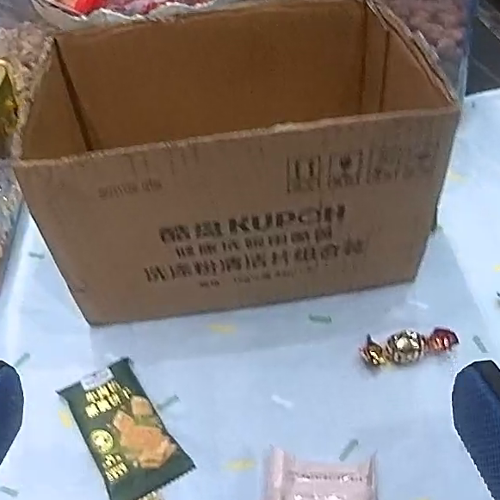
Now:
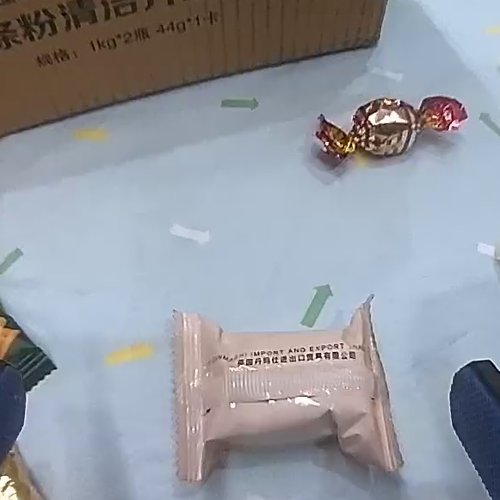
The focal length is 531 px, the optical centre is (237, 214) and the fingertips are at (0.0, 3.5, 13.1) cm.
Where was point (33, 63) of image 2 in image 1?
[197, 285]
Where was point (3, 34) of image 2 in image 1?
[183, 269]
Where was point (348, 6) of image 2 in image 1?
[396, 261]
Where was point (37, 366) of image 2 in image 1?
[186, 466]
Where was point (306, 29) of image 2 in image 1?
[367, 274]
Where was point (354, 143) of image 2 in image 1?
[385, 356]
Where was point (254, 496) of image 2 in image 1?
out of view
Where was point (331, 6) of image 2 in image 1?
[385, 262]
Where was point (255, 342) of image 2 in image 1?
[312, 466]
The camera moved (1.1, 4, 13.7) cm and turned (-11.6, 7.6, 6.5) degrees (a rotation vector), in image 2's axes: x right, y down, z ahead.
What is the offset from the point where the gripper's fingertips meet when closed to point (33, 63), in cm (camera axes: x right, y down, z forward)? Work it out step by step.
Same point in image 1: (197, 285)
Lens distortion: too large to triangulate
Depth by eye ≈ 18.5 cm
Right of the camera ≈ -7.7 cm
Down from the camera ≈ -5.8 cm
From the fingertips = (right, down, depth) - fingertips = (-7.7, -5.8, 18.5) - (0.0, 3.5, 13.1) = (-7.7, -9.3, 5.4) cm
Would closing now pinch that exact spot? no
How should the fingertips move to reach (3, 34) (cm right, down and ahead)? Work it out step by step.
Same point in image 1: (183, 269)
Lens distortion: too large to triangulate
Depth by eye ≈ 17.0 cm
Right of the camera ≈ -8.4 cm
Down from the camera ≈ -6.5 cm
From the fingertips = (right, down, depth) - fingertips = (-8.4, -6.5, 17.0) - (0.0, 3.5, 13.1) = (-8.4, -10.0, 3.9) cm
Would closing now pinch that exact spot? no
